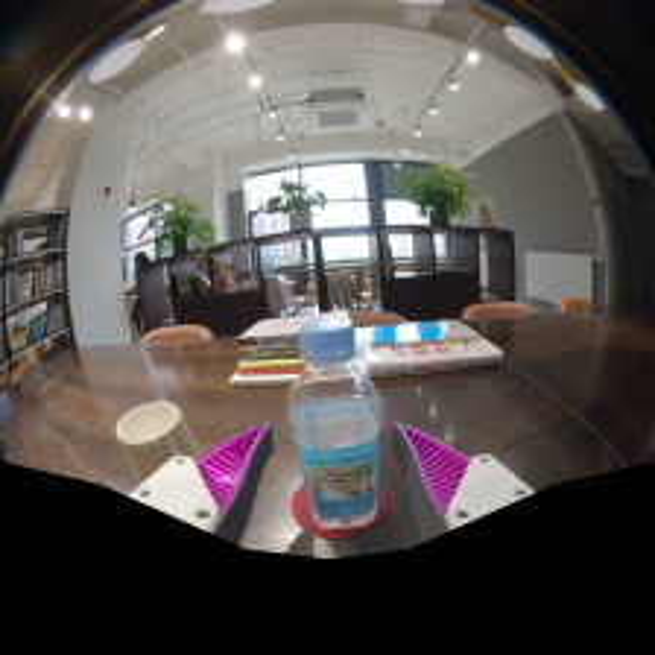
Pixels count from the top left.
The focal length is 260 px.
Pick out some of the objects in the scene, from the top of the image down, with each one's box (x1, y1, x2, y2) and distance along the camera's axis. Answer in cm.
1. green potted plant: [401, 161, 480, 228]; 150.6 cm
2. green potted plant: [266, 178, 328, 231]; 169.9 cm
3. green potted plant: [140, 193, 216, 254]; 152.0 cm
4. dark wooden shelf divider: [140, 225, 515, 336]; 171.2 cm
5. orange chair: [462, 301, 535, 322]; 84.2 cm
6. orange chair: [348, 313, 406, 328]; 87.7 cm
7. clear plastic water bottle: [287, 316, 383, 529]; 13.4 cm
8. book: [240, 316, 316, 345]; 55.4 cm
9. book: [371, 322, 482, 345]; 60.3 cm
10. orange chair: [140, 325, 213, 345]; 91.3 cm
11. book: [363, 336, 503, 377]; 45.3 cm
12. white cup: [117, 401, 202, 482]; 18.5 cm
13. red round coaster: [292, 482, 386, 538]; 19.7 cm

